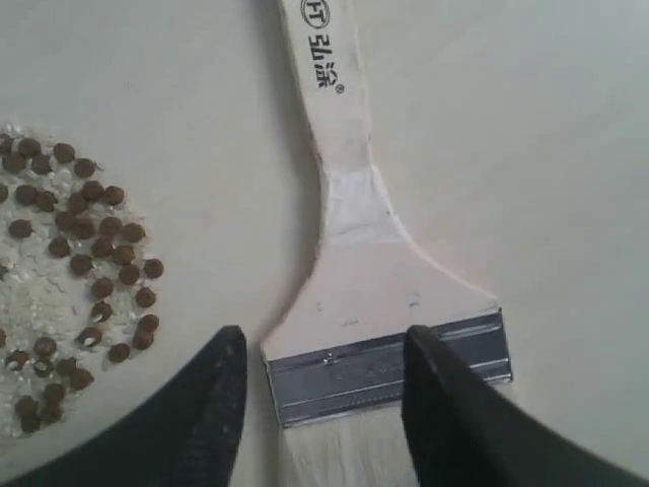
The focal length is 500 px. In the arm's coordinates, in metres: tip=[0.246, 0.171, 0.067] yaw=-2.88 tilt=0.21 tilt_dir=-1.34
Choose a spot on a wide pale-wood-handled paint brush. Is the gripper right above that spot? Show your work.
Wide pale-wood-handled paint brush: pixel (332, 354)
Going straight down, the gripper lands at: (322, 285)
Gap right in the image ≈ 0.004 m
Gap up in the image ≈ -0.027 m
Image right, in the arm's axes = (cos(yaw), sin(yaw)) = (cos(-2.88), sin(-2.88)) = (-0.966, -0.259)
Image up, in the arm's axes = (-sin(yaw), cos(yaw)) = (0.259, -0.966)
Move = gap right × image right + gap up × image up = 0.004 × (-0.966, -0.259) + (-0.027) × (0.259, -0.966) = (-0.011, 0.025) m
New position = tip + move = (0.246, 0.171) + (-0.011, 0.025) = (0.235, 0.196) m
Distance to move = √((-0.011)² + 0.025²) = 0.027 m
Lined up (within 0.02 m)? 0.027 ≥ 0.02, so no
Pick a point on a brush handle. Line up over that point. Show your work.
Brush handle: pixel (318, 25)
Going straight down, the gripper lands at: (322, 285)
Gap right in the image ≈ -0.004 m
Gap up in the image ≈ 0.095 m
Image right, in the arm's axes = (cos(yaw), sin(yaw)) = (cos(-2.88), sin(-2.88)) = (-0.966, -0.259)
Image up, in the arm's axes = (-sin(yaw), cos(yaw)) = (0.259, -0.966)
Move = gap right × image right + gap up × image up = -0.004 × (-0.966, -0.259) + 0.095 × (0.259, -0.966) = (0.028, -0.091) m
New position = tip + move = (0.246, 0.171) + (0.028, -0.091) = (0.274, 0.080) m
Distance to move = √(0.028² + (-0.091)²) = 0.095 m
Lined up to begin with (within 0.02 m)? 0.095 ≥ 0.02, so no
